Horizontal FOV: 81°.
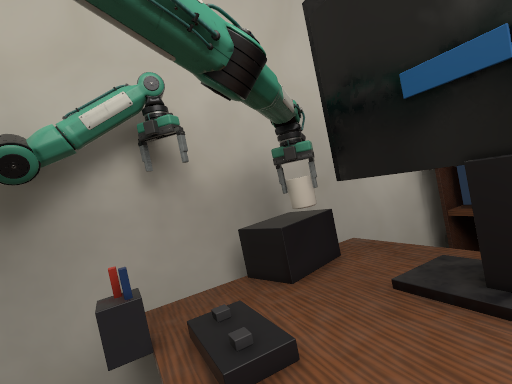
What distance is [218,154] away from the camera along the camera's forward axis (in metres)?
1.012

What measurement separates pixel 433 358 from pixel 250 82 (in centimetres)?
47.9

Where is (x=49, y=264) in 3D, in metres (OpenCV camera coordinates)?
(-0.543, 0.191, 0.791)

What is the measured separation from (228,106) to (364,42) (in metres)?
0.508

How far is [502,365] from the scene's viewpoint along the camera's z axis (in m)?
0.367

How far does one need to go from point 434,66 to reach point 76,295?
985 mm

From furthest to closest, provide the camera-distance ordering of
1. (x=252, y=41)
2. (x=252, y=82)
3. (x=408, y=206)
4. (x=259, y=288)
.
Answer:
(x=408, y=206) → (x=259, y=288) → (x=252, y=82) → (x=252, y=41)

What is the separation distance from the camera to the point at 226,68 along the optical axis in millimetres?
458

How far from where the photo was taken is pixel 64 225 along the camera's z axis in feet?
2.659

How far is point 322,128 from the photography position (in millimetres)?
1210

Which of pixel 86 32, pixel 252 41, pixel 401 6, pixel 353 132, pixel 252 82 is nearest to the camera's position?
pixel 252 41

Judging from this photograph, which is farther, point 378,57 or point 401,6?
point 378,57

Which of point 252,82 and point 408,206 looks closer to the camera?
point 252,82

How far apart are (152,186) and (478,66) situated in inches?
32.17

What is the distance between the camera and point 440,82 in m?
0.526

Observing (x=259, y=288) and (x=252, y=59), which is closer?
(x=252, y=59)

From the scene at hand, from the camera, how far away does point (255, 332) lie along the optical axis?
0.500 metres

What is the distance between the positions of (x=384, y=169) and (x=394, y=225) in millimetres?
789

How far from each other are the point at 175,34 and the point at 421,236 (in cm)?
142.8

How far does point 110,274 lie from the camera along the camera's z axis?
594 mm

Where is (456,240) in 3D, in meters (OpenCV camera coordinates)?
(0.890, 0.215, 1.337)

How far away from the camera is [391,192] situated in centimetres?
136.0

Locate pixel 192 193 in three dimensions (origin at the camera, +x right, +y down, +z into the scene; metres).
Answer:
(-0.204, 0.005, 0.966)
